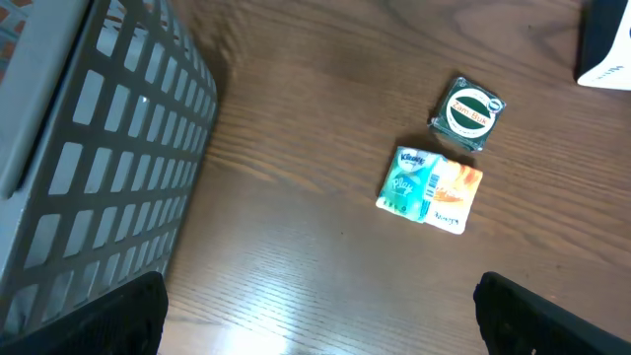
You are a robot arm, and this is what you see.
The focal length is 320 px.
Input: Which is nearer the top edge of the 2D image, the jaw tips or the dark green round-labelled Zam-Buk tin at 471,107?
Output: the dark green round-labelled Zam-Buk tin at 471,107
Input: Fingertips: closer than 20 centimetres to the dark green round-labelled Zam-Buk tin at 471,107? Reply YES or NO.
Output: NO
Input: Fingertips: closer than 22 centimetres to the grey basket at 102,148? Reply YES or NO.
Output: YES
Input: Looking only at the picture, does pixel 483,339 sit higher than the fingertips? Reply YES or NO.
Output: NO
